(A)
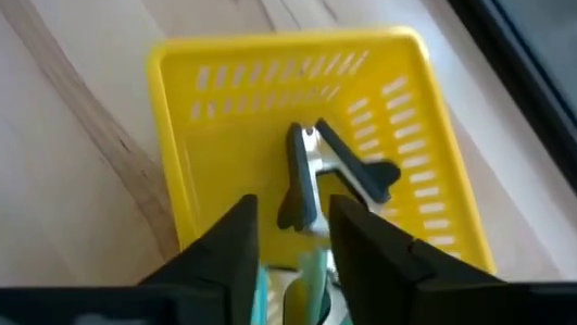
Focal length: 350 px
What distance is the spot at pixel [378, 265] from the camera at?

0.074 m

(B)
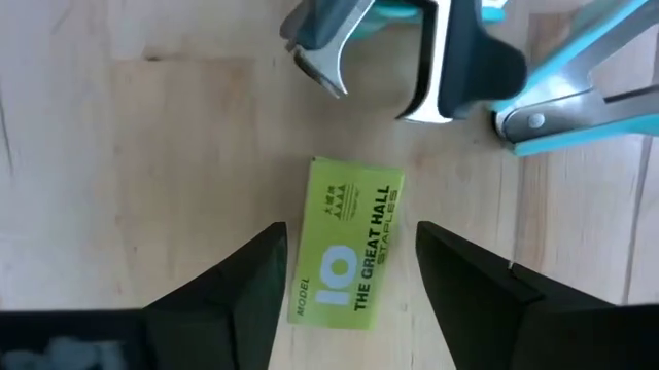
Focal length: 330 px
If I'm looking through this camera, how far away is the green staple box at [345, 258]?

0.102 m

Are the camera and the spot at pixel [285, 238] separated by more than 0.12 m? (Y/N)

N

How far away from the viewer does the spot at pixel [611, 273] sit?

0.122 m

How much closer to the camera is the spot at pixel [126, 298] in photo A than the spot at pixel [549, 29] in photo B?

0.073 m

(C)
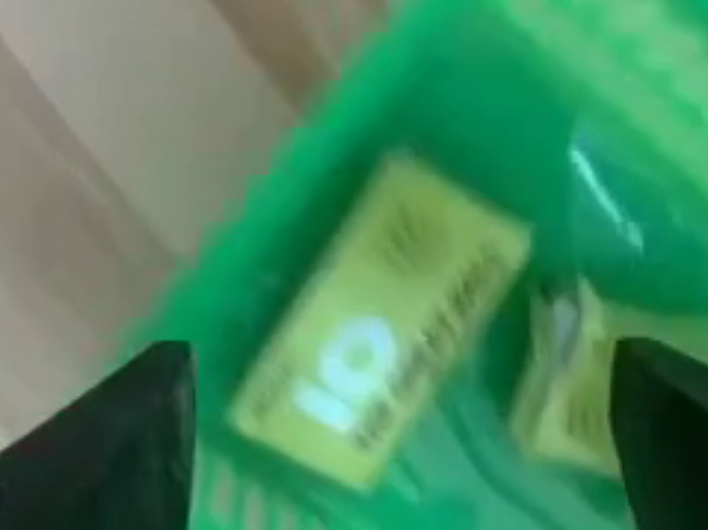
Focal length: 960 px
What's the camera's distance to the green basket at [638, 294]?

0.176 m

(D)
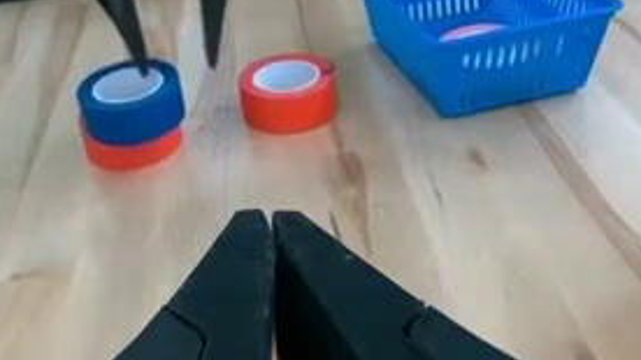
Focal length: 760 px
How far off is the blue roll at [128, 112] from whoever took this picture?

0.416 m

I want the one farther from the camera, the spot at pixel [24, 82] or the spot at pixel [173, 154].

the spot at pixel [24, 82]

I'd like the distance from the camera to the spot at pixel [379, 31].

0.536 m

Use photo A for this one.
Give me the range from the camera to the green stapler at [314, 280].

0.151 m

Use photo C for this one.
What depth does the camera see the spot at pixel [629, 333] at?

0.172 m

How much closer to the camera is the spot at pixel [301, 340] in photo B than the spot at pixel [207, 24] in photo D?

0.315 m

